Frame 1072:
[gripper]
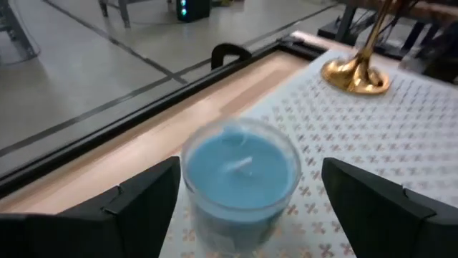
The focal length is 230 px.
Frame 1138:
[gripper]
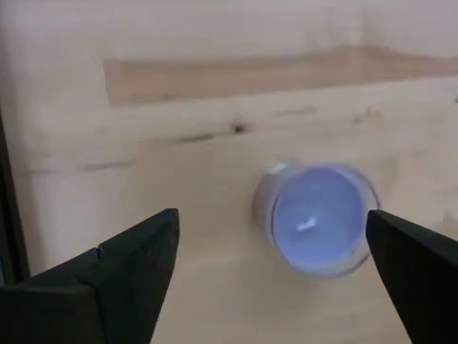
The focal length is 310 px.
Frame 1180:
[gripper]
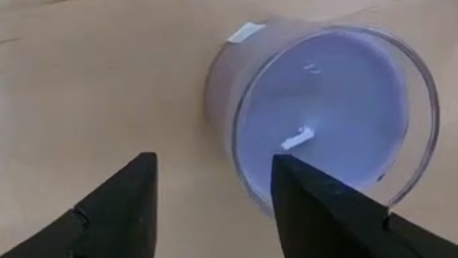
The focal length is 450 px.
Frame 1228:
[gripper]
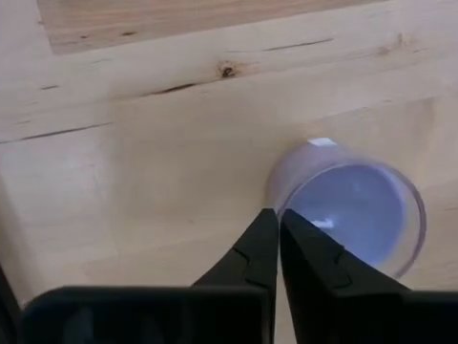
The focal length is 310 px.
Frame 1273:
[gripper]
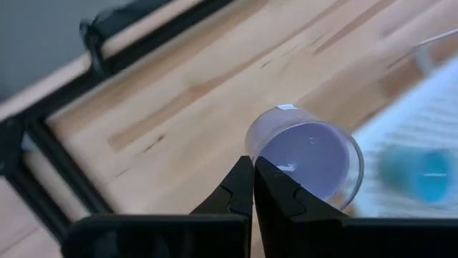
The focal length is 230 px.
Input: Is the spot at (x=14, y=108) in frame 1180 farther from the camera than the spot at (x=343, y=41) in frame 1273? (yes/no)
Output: no
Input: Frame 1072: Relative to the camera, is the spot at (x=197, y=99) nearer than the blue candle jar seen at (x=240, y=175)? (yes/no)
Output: no
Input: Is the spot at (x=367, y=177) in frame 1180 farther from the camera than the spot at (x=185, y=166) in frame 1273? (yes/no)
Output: no
